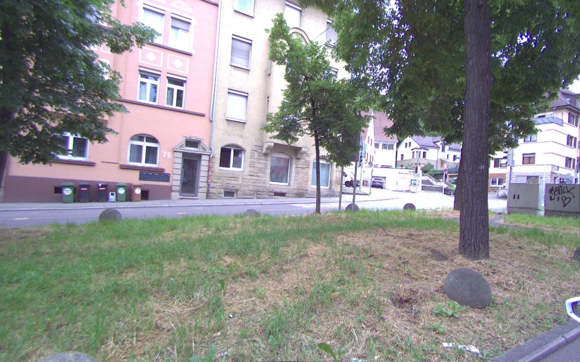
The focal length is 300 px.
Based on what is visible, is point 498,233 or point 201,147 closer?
point 498,233

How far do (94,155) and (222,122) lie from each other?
22.4 ft

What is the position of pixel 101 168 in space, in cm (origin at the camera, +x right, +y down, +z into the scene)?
(-962, -73, 1503)

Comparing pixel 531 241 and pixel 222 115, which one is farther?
pixel 222 115

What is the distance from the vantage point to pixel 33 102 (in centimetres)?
521

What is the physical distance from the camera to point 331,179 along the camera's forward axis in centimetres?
2222

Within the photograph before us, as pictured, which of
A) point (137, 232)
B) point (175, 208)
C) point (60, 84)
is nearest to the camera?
point (137, 232)

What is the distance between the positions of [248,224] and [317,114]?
3.66m

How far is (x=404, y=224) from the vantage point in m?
7.21

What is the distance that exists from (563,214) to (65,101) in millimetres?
14514

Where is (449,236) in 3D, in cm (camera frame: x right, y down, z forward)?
(322, 105, 609)

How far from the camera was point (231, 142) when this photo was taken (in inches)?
730

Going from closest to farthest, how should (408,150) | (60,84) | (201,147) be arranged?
(60,84) < (201,147) < (408,150)

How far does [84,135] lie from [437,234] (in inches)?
293

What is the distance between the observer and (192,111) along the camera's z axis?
17054 mm

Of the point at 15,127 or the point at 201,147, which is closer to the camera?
the point at 15,127

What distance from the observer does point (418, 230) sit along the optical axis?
21.3ft

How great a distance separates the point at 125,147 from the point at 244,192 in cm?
700

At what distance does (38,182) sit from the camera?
13.7 metres

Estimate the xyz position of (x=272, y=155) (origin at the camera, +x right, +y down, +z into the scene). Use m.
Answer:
(-1.40, -1.85, 20.47)

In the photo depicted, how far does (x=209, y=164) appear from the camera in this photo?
17.6 metres

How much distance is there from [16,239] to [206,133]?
13.2 m

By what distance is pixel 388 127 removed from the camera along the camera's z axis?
22.8ft
